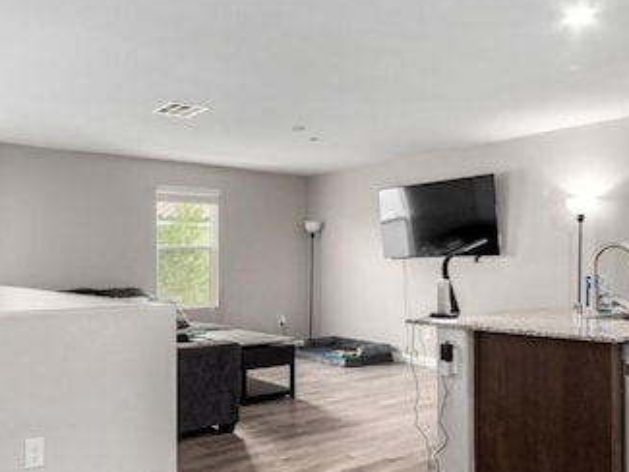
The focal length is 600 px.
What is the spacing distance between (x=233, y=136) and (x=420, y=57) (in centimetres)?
250

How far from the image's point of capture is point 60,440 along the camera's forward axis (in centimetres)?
259

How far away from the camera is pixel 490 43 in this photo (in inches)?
149

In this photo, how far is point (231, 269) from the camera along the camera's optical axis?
25.7 feet

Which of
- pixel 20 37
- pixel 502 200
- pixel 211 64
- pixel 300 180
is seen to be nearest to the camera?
pixel 20 37

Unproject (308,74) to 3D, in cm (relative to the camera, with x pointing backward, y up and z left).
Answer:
(-417, 108, 6)

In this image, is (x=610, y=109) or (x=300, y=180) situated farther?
(x=300, y=180)

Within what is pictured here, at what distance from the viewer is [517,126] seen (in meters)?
6.09

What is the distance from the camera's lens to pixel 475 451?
3189mm

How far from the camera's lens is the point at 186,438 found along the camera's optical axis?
4.08 m

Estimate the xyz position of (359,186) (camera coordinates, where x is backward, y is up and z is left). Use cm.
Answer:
(-815, 63, -52)

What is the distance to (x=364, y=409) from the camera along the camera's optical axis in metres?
5.12

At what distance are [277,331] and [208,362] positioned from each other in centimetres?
430

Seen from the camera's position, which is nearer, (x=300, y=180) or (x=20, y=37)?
(x=20, y=37)

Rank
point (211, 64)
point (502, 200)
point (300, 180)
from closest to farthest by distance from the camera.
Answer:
point (211, 64) < point (502, 200) < point (300, 180)

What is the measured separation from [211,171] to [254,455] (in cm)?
463

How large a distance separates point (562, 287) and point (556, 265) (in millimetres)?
207

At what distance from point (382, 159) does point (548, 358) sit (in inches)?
195

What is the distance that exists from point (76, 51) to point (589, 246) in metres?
4.81

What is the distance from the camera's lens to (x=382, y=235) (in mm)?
7739

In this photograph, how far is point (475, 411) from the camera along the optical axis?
126 inches

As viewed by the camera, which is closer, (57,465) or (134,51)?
(57,465)

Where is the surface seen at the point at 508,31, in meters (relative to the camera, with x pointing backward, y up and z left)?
(-3.62, 1.10, -1.02)
